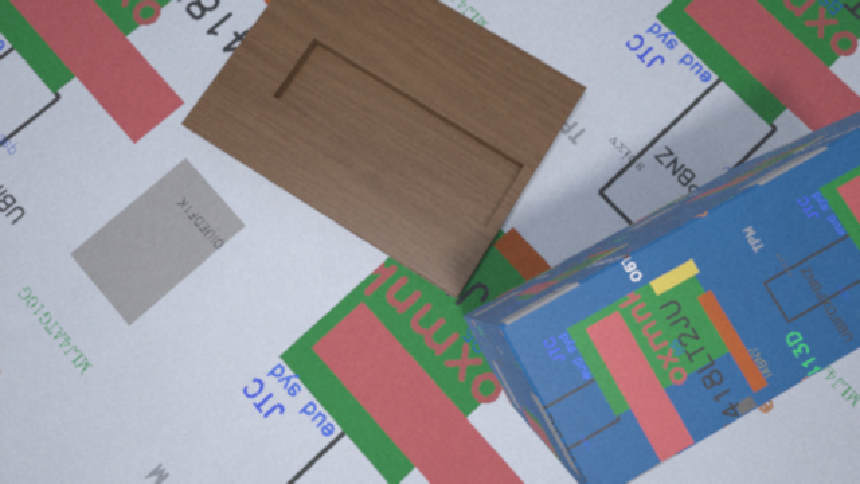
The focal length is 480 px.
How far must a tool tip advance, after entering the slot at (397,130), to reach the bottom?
About 0.7 centimetres
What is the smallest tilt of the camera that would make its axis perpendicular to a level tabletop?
About 8 deg
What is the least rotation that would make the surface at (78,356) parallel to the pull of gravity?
About 90 deg
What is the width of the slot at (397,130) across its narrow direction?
About 3.8 centimetres
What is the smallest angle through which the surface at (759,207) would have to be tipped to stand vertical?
About 90 deg
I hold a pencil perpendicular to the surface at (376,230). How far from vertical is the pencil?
About 0 deg
